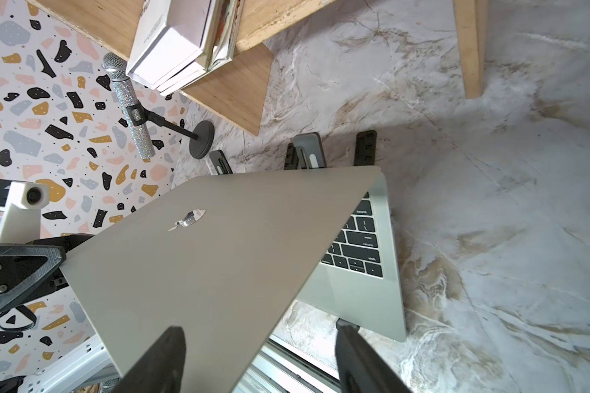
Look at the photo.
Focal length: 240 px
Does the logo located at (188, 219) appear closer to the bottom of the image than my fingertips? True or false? False.
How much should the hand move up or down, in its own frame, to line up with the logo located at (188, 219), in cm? The gripper should go 3.9cm down.
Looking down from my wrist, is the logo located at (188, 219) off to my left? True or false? True
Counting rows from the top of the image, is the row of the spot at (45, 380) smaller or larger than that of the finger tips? The row number is larger for the spot at (45, 380).
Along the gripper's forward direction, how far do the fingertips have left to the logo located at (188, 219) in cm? The logo located at (188, 219): 15.1cm.
